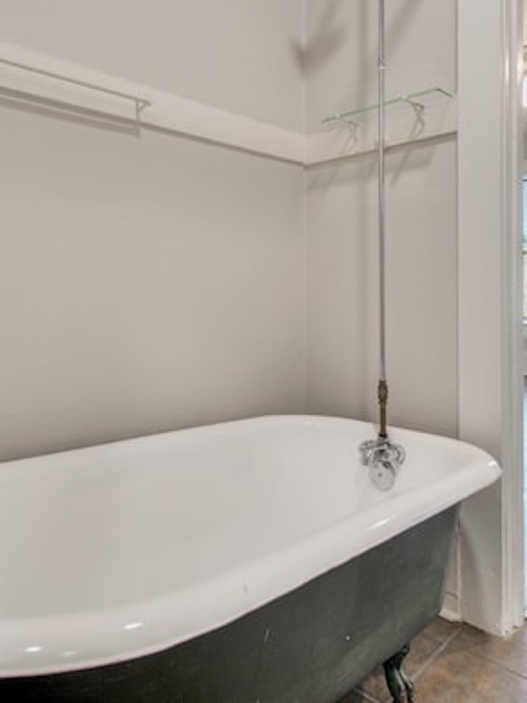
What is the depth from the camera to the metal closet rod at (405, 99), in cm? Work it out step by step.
Edges: (323, 123), (450, 91)
Real span across the view ≈ 38.7 cm
Span in the image = sqrt((450 - 323)^2 + (123 - 91)^2) = 131 px
Focal length ≈ 540 px
Distance from the camera = focal length * real span / span in the image = 540 * 38.7 / 131 = 159.5 cm
